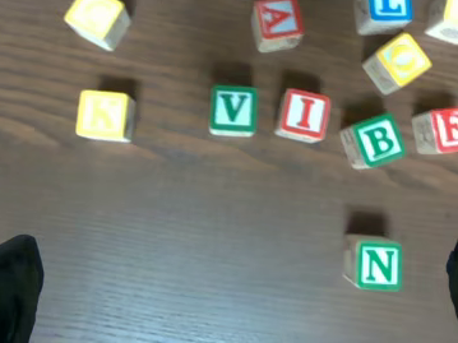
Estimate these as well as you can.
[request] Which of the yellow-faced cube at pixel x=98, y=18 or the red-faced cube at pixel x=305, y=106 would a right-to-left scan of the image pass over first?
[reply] the red-faced cube
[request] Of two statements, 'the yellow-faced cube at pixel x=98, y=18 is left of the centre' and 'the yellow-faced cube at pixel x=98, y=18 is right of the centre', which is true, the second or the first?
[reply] the first
